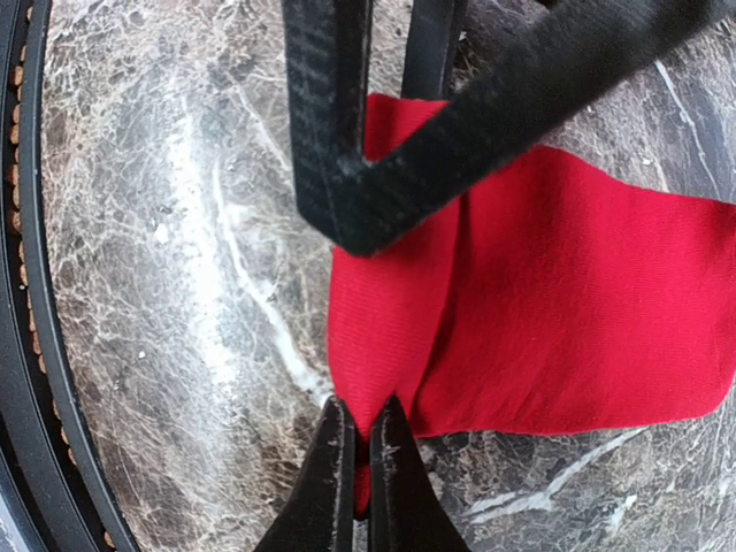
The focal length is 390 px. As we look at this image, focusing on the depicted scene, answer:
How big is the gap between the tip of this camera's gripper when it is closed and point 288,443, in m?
0.032

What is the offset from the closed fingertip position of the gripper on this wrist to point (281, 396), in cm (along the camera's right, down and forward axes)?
(-2.1, 0.2, 2.0)

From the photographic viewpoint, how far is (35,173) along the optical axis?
0.310 feet

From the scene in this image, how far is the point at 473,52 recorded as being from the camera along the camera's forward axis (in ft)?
0.338

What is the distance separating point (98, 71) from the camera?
0.096 meters

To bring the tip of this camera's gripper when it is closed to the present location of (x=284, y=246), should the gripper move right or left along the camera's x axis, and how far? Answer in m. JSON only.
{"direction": "left", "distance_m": 0.020}

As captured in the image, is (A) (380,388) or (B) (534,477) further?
(B) (534,477)

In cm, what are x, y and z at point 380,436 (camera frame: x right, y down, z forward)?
(0.4, 2.7, 6.3)

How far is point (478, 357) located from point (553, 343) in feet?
0.078

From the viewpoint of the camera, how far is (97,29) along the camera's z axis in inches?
3.74

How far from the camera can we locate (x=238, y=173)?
9.9 centimetres

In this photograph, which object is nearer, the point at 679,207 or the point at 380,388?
the point at 380,388

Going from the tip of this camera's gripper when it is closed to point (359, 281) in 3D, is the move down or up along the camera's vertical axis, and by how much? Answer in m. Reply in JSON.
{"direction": "up", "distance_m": 0.029}

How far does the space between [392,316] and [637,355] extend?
0.089 metres

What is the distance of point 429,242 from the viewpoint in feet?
0.283

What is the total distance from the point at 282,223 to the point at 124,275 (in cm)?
4.7

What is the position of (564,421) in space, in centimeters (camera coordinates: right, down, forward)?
(6.3, 4.4, 10.2)

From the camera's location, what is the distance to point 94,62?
3.76 inches

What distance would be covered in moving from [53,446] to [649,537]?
0.233m

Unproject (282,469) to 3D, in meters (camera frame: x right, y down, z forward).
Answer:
(-0.021, 0.054, 0.100)

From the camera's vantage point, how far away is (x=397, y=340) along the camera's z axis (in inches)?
3.14

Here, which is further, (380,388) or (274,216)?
(274,216)

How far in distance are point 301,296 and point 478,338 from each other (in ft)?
0.154

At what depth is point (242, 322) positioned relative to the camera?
99mm

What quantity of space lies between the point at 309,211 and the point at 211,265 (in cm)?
4.4
